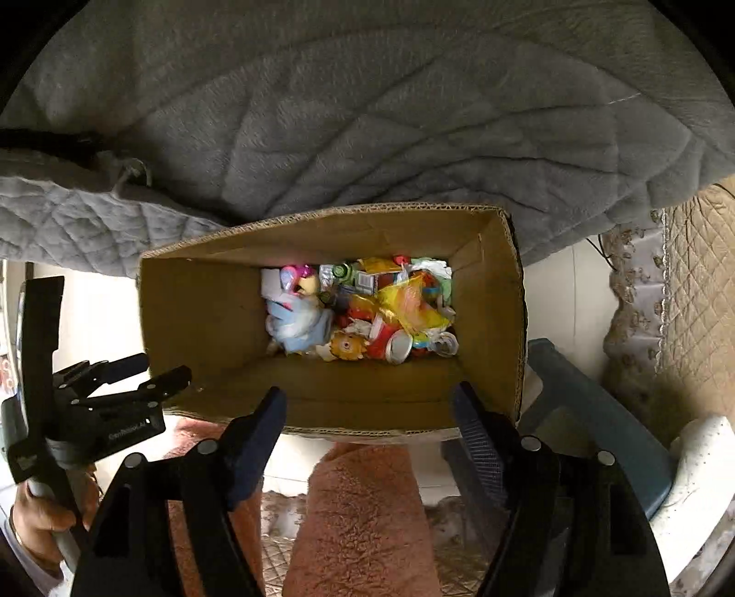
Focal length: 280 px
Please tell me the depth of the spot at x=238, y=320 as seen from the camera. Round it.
0.43 m.

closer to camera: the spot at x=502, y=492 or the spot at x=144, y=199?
The spot at x=502, y=492.

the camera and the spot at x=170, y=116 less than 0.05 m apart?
No.

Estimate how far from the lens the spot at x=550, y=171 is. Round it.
0.13 m.

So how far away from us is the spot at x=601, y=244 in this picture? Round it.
0.50 m.

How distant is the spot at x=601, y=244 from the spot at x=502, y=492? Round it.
0.71 m.

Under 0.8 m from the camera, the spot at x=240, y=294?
Yes.

